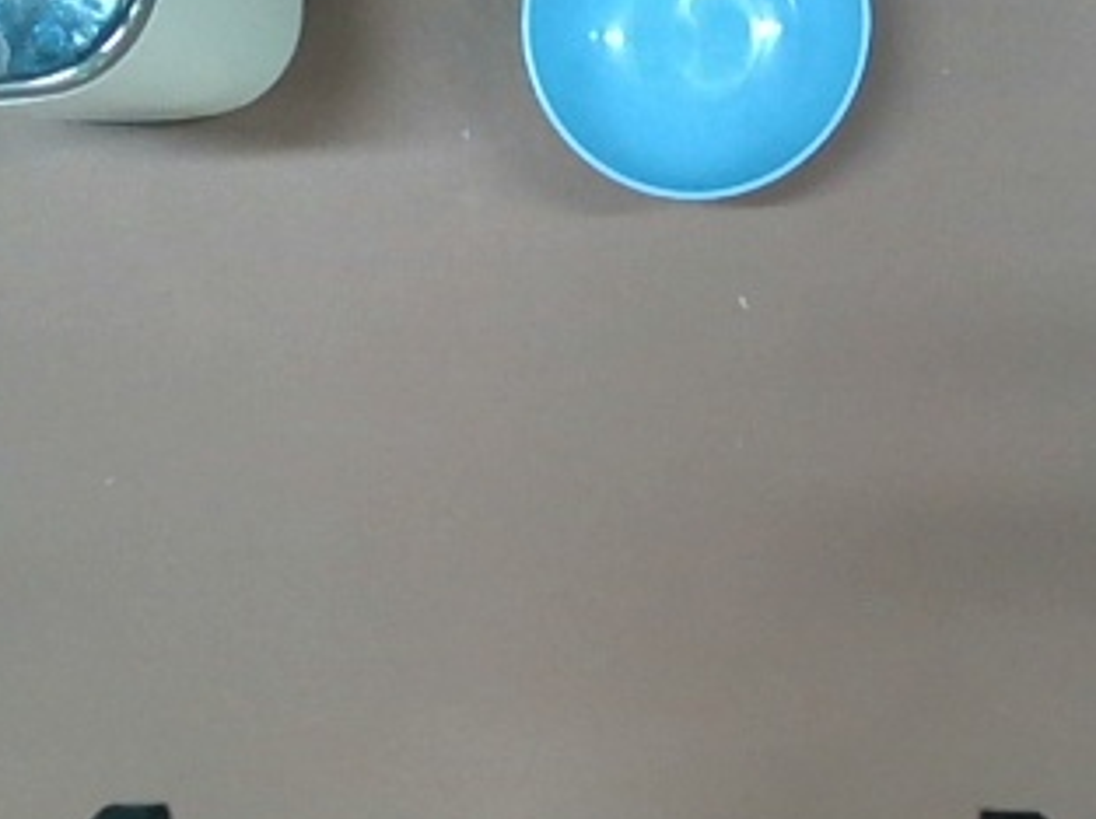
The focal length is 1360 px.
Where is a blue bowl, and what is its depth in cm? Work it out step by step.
Location: (698, 12)
Edge pixels: (523, 21), (870, 21)
Span in the image = 870 − 523 = 347 px
Physical span ≈ 13.7 cm
Depth = focal length × physical span / span in the image = 1360 × 13.7 / 347 = 53.7 cm
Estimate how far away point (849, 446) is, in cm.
60.6
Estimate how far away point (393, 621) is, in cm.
62.5
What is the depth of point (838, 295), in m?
0.598
